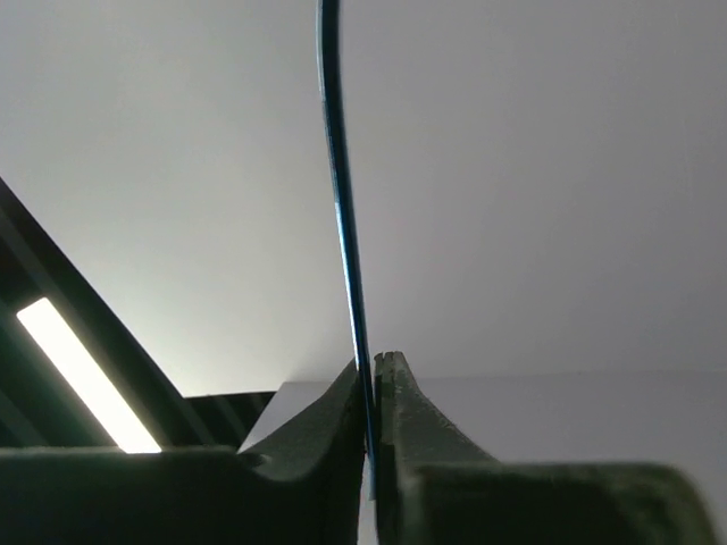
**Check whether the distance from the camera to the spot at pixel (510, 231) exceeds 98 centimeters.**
no

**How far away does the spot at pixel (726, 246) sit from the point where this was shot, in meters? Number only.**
0.458

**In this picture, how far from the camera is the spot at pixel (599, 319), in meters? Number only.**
0.547

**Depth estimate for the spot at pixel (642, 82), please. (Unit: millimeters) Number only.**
411

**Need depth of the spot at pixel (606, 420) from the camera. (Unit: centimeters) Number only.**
55.0

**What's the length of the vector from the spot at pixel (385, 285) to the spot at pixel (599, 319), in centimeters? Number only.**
25.7

